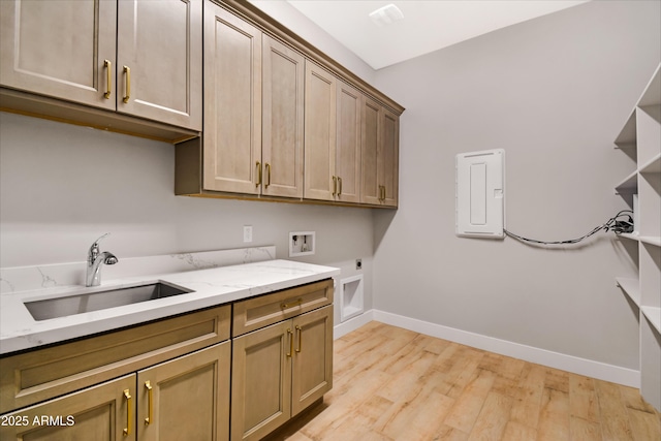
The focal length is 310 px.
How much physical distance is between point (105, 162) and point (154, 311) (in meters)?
0.90

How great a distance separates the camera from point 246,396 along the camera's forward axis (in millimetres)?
1454

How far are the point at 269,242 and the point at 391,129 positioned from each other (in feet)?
5.91

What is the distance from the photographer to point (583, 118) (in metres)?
2.42

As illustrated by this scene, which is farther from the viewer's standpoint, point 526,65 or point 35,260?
point 526,65

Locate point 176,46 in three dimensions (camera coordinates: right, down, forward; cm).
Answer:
(-74, -83, 146)

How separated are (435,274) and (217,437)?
2.42m

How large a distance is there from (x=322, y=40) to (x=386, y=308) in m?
2.84

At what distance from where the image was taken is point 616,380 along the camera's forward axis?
228cm

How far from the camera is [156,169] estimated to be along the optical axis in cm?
172

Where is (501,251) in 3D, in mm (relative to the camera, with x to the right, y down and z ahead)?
(1547, 280, 2770)

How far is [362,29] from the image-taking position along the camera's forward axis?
283cm

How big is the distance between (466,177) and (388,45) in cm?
153

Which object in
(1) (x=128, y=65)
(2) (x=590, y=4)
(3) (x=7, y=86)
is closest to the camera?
(3) (x=7, y=86)

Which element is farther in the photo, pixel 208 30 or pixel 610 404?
pixel 610 404

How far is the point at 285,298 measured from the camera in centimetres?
164

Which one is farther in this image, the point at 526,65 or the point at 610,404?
the point at 526,65

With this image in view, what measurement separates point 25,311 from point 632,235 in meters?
2.99

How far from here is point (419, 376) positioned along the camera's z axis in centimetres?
235

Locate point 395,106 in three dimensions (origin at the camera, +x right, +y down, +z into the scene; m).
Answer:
(0.68, -1.19, 3.21)

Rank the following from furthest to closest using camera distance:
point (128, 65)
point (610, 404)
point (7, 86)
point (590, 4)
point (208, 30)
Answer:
point (590, 4) > point (610, 404) > point (208, 30) > point (128, 65) > point (7, 86)

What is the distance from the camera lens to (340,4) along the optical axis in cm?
251

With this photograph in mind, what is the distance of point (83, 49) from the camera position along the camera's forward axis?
1.20 meters
